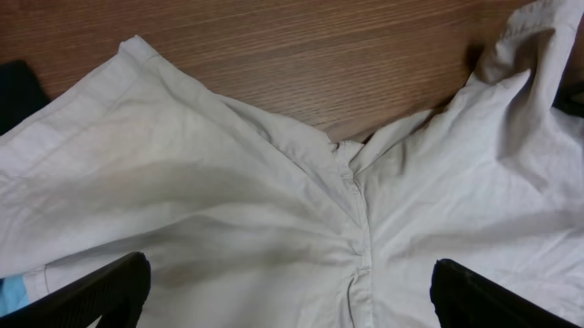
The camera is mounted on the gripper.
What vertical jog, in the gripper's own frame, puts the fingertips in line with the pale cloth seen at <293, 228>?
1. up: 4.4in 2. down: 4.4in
2
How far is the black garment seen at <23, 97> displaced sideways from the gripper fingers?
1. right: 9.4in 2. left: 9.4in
2
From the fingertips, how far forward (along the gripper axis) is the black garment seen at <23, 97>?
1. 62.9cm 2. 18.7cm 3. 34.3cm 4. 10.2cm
2
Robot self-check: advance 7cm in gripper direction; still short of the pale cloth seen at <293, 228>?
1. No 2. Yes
2
